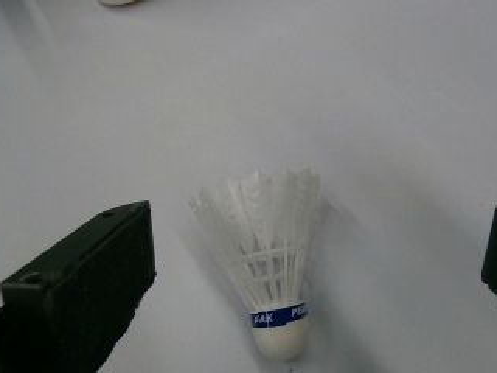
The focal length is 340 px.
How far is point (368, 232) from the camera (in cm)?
18.2
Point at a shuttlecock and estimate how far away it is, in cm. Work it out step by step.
Pixel: (271, 269)
Opposite edges: (256, 173), (256, 345)
Size in the image = 345 - 173 = 172 px
True size ≈ 7.4 cm
Distance from the camera = focal length * true size / size in the image = 340 * 7.4 / 172 = 14.6 cm
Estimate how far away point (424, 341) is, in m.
0.15
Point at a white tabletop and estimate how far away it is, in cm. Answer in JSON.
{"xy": [423, 117], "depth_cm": 21.7}
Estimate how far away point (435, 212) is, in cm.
18.4
